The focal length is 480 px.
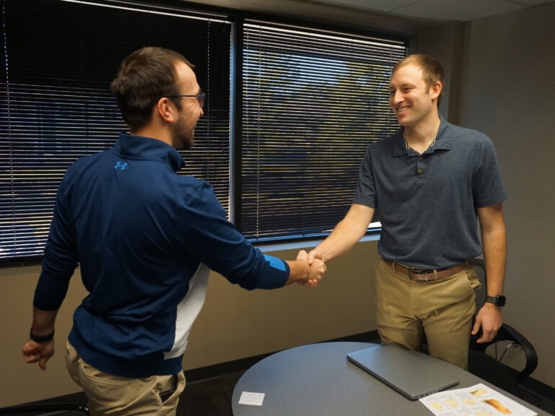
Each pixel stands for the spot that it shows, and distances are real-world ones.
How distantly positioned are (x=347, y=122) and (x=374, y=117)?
0.28 meters

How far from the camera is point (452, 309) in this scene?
1905 mm

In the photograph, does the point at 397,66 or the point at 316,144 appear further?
the point at 316,144

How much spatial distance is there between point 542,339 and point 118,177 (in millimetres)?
2856

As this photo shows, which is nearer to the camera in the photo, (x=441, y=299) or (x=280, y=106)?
(x=441, y=299)

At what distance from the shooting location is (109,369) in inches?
52.8

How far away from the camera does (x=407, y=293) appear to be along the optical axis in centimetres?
194

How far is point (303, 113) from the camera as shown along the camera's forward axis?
348 centimetres

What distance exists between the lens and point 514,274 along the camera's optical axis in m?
3.17

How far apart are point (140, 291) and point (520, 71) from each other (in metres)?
2.82

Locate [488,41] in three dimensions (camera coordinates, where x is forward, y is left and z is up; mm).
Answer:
(3286, -1438, 1137)

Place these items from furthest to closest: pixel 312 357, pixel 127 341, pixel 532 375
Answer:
1. pixel 532 375
2. pixel 312 357
3. pixel 127 341

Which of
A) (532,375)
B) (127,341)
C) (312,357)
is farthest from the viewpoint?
(532,375)

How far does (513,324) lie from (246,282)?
247cm

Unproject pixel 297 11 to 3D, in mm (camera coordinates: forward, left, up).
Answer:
(3204, -132, 1301)

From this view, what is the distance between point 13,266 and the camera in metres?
2.74

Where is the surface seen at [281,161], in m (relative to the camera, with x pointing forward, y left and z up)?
(3.44, -0.03, 0.33)

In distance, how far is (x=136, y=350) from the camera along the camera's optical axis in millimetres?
1313

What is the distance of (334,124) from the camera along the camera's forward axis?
3.61 metres

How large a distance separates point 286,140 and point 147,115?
2085mm

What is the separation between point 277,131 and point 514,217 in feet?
5.50

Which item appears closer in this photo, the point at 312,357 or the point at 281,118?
the point at 312,357

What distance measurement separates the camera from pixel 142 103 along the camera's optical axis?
1398 mm
